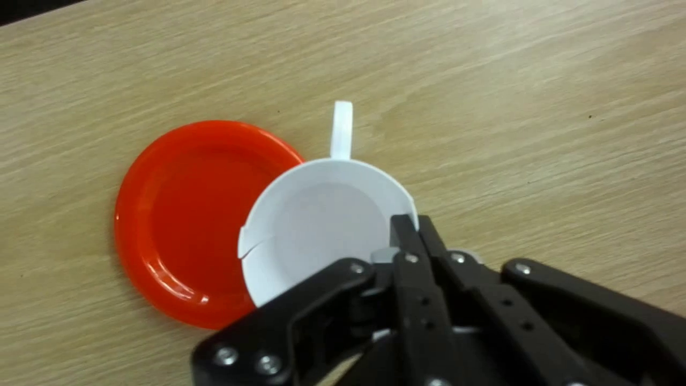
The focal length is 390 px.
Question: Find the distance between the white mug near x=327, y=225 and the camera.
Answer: Maybe 0.184 meters.

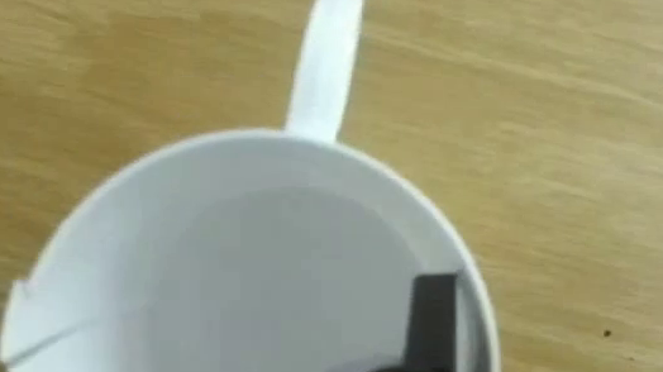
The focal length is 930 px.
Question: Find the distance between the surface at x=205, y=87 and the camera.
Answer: Maybe 0.236 meters.

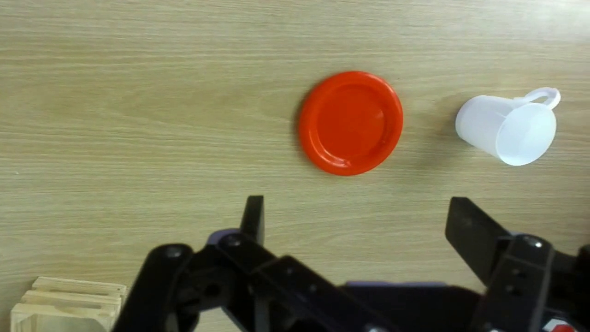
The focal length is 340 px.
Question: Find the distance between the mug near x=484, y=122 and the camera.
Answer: Maybe 0.408 meters.

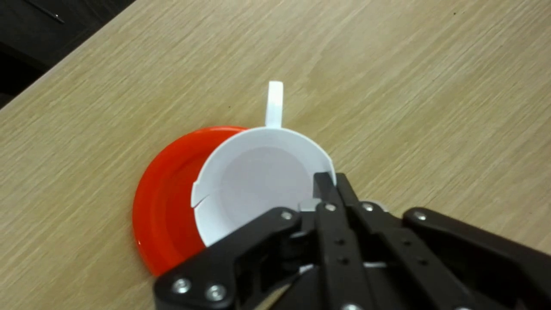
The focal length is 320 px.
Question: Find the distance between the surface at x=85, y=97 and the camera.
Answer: Maybe 0.234 meters.

